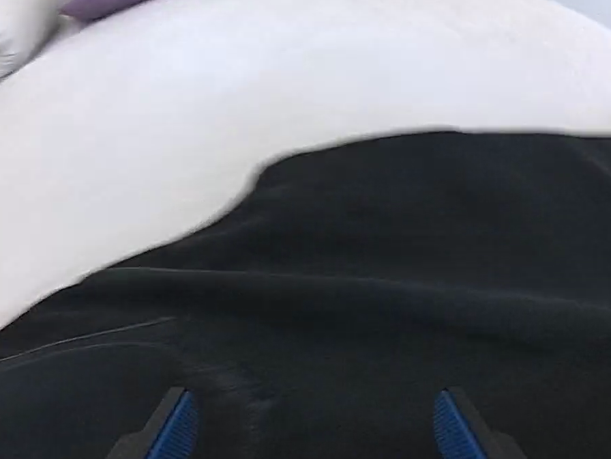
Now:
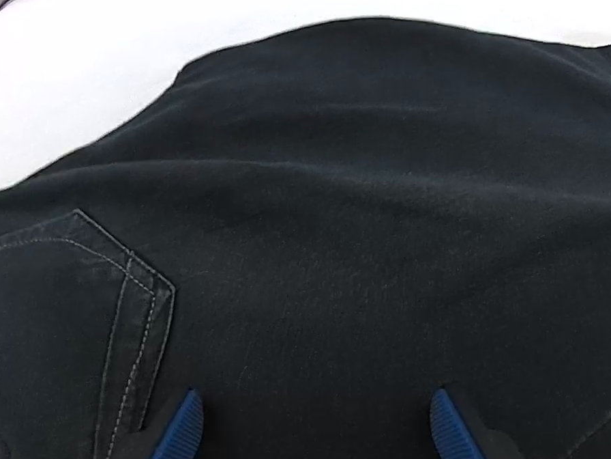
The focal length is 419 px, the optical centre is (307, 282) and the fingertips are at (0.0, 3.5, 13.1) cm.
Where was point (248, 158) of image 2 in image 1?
[335, 273]
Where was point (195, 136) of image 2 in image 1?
[280, 247]
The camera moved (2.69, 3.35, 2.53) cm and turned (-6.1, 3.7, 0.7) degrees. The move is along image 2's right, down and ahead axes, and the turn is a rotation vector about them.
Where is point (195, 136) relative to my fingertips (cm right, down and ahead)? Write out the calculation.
In image 1: (280, 247)
Lens distortion: too large to triangulate
Estimated depth ~ 16.0 cm
Right of the camera ~ -4.6 cm
Down from the camera ~ -6.0 cm
From the fingertips = (right, down, depth) - fingertips = (-4.6, -6.0, 16.0) - (0.0, 3.5, 13.1) = (-4.6, -9.5, 2.9) cm
Would the fingertips close on that exact spot? no
